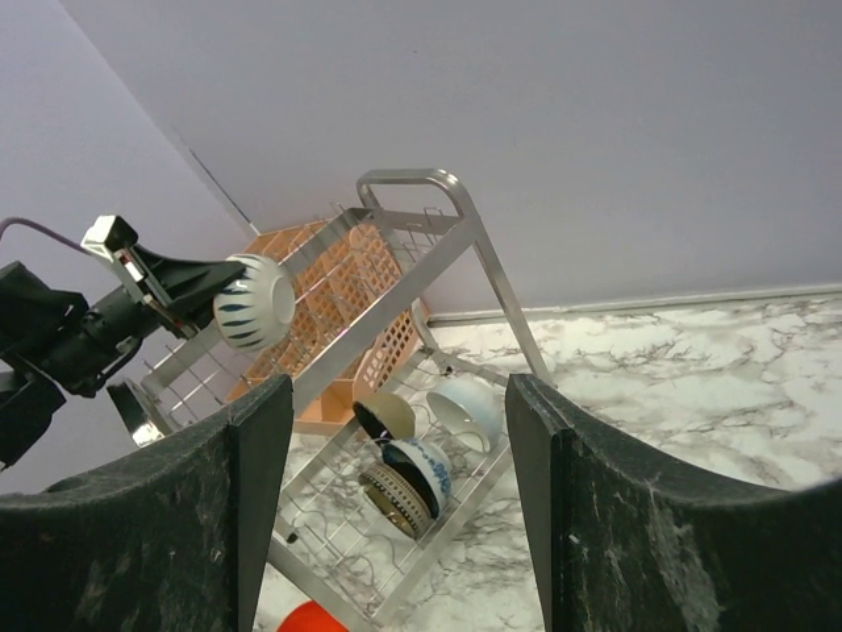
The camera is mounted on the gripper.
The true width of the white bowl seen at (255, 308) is 76 mm.
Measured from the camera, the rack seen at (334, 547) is 776 mm away.
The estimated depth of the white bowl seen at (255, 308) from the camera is 526 mm.
